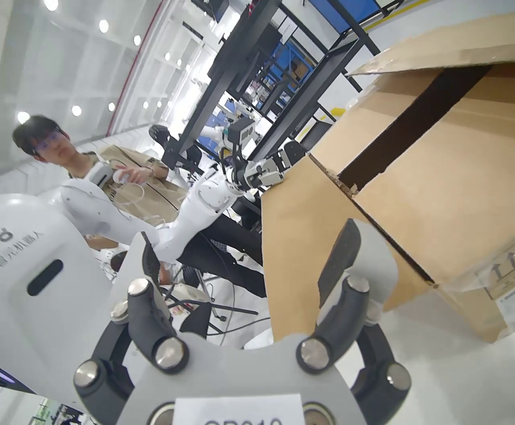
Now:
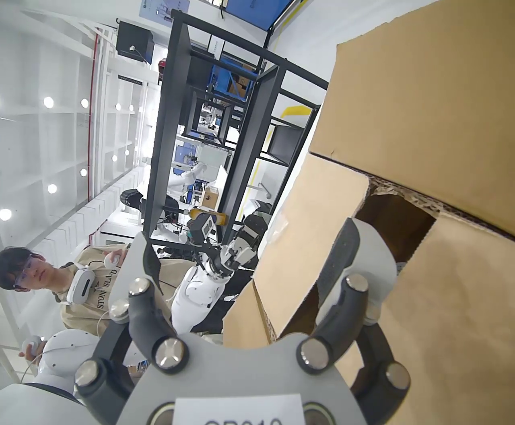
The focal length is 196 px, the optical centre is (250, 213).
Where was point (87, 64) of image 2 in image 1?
[153, 3]
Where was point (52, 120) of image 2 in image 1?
[100, 45]
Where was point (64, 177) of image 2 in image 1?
[91, 104]
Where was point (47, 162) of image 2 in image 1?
[82, 83]
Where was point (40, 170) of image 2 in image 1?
[74, 87]
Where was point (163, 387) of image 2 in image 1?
on the gripper
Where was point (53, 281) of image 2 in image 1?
[72, 162]
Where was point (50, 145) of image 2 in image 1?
[91, 68]
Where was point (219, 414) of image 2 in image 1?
on the gripper
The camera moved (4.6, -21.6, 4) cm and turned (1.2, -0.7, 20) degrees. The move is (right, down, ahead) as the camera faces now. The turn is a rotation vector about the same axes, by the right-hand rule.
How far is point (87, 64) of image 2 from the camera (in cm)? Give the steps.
Match in image 1: (153, 3)
Lens distortion: too large to triangulate
Estimated depth: about 370.9 cm
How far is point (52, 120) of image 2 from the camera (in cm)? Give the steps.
Match in image 1: (100, 45)
Lens distortion: too large to triangulate
Estimated depth: about 337.9 cm
